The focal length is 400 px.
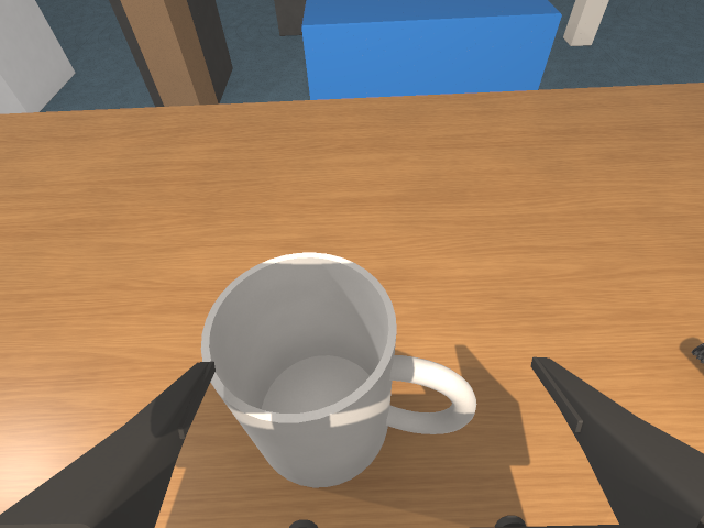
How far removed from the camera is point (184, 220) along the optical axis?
1.101 ft

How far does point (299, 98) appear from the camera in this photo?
1.945m

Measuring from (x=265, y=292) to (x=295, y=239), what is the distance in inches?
5.33

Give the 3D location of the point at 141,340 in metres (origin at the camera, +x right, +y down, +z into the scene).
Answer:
(-0.137, 0.050, 0.263)

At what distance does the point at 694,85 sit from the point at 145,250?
588mm

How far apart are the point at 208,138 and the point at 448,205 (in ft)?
0.835

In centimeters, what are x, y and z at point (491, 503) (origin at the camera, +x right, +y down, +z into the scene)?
(6.8, 11.7, 19.7)

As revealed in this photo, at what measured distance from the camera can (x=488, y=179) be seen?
355 millimetres

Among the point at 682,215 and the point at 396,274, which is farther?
the point at 682,215

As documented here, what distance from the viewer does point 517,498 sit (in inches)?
7.77

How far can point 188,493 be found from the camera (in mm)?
204

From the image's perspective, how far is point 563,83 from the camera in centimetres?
194.6

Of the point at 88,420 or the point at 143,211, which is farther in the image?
the point at 143,211

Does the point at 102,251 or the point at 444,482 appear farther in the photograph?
the point at 102,251

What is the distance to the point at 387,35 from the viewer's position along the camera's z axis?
117.7 centimetres

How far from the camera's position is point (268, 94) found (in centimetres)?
198.5

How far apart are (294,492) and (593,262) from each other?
0.250 m
